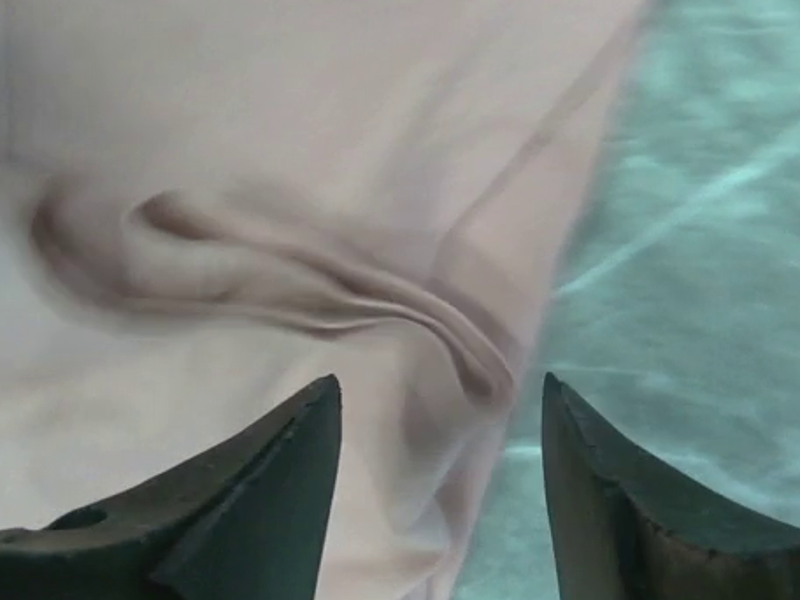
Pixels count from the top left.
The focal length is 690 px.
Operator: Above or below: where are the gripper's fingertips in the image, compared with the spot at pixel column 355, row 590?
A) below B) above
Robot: B
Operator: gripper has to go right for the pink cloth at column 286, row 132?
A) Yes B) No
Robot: B
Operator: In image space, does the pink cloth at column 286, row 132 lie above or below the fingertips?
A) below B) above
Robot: B
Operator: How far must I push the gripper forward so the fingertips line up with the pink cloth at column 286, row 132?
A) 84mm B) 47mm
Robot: A
